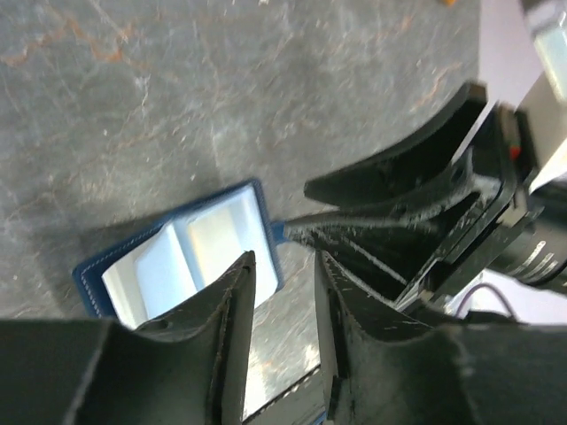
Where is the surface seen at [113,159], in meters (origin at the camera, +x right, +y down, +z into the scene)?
(-0.106, -0.033, 0.209)

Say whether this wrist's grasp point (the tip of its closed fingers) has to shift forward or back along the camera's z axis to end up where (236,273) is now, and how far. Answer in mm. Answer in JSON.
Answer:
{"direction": "back", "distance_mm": 36}

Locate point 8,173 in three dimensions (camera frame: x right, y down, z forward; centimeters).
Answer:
(-14.3, -2.1, 17.5)

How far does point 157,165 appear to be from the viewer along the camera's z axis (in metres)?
0.23

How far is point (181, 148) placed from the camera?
0.24m

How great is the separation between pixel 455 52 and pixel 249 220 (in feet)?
1.55

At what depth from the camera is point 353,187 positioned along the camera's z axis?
0.23 meters

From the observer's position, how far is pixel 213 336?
0.209ft

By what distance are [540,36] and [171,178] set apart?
20.7 cm

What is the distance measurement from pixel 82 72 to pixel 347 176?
0.17 metres

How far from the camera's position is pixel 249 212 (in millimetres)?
271

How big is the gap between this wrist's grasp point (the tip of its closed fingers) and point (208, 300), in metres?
0.06

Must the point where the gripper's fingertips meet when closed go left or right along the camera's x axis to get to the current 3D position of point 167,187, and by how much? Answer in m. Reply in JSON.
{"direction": "left", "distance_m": 0.080}

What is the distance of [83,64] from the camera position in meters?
0.19

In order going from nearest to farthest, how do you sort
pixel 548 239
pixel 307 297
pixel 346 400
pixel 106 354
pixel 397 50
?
pixel 106 354 → pixel 346 400 → pixel 548 239 → pixel 307 297 → pixel 397 50

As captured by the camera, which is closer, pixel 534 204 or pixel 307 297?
pixel 534 204

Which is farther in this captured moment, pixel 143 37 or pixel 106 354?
pixel 143 37

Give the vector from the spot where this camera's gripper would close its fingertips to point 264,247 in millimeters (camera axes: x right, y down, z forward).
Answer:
(-18, 9, 139)

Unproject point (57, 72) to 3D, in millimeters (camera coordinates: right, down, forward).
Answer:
(-124, -76, 184)

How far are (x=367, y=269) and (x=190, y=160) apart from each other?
14.0 centimetres

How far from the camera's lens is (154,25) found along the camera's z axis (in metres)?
0.22

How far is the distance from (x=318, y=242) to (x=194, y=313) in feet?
0.45

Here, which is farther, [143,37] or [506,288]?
[506,288]

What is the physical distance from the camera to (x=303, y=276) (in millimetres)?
340

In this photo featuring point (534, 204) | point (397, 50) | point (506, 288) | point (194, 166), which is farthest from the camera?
point (506, 288)

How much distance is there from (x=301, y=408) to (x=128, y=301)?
254 millimetres

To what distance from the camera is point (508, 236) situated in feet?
0.48
